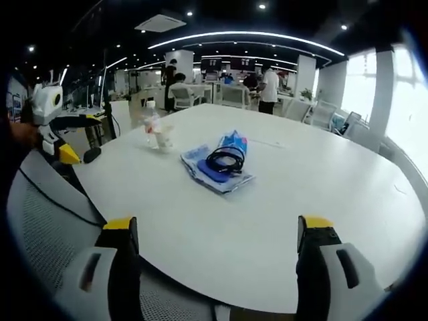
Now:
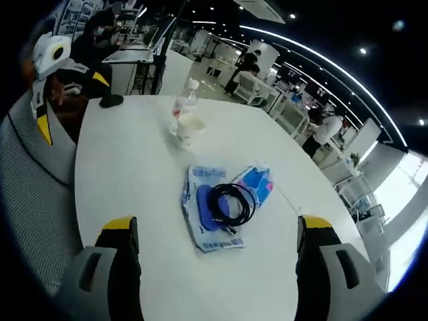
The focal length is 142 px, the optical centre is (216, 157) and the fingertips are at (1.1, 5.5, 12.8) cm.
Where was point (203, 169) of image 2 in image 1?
[191, 152]
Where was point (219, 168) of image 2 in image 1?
[202, 146]
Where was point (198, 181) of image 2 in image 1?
[193, 160]
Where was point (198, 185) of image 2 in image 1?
[195, 163]
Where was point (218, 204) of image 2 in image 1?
[217, 163]
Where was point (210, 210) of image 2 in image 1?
[215, 170]
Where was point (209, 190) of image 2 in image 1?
[205, 161]
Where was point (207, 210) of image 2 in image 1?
[212, 171]
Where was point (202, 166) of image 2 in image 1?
[189, 151]
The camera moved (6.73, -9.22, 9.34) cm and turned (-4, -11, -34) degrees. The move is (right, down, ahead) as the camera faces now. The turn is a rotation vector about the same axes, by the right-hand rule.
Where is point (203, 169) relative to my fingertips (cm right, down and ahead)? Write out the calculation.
Match in image 1: (191, 152)
Lens distortion: small
Without the rotation = (191, 152) rotated by (4, 11, 34) degrees = (227, 137)
Shift in y = 137 - 169 = -32 px
Pixels from centre = 137 - 157 = -20 px
Depth = (focal length * move down - pixels from centre * move ahead) / shift = (142 * (-9.22) - (-20) * 9.34) / (-32) = (-1309.24 - (-186.8)) / (-32) = -1122.44 / (-32) = 35.1 cm
Right of the camera = (x - centre x) * depth / focal length = (203 - 216) * 35.1 / 142 = -3.2 cm
Down from the camera = (y - centre y) * depth / focal length = (169 - 157) * 35.1 / 142 = 3.0 cm
Offset = (right, down, depth) - fingertips = (-3.2, 3.0, 35.1) - (1.1, 5.5, 12.8) = (-4.3, -2.5, 22.3) cm
Between the fingers? no
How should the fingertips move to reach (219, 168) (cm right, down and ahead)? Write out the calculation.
Match in image 1: (202, 146)
Lens distortion: small
Without the rotation = (202, 146) rotated by (4, 11, 34) degrees = (239, 138)
Shift in y = 138 - 168 = -30 px
Pixels from centre = 138 - 157 = -19 px
Depth = (focal length * move down - pixels from centre * move ahead) / shift = (142 * (-9.22) - (-19) * 9.34) / (-30) = (-1309.24 - (-177.46)) / (-30) = -1131.78 / (-30) = 37.7 cm
Right of the camera = (x - centre x) * depth / focal length = (219 - 216) * 37.7 / 142 = 0.8 cm
Down from the camera = (y - centre y) * depth / focal length = (168 - 157) * 37.7 / 142 = 2.9 cm
Offset = (right, down, depth) - fingertips = (0.8, 2.9, 37.7) - (1.1, 5.5, 12.8) = (-0.3, -2.6, 24.9) cm
Between the fingers? no
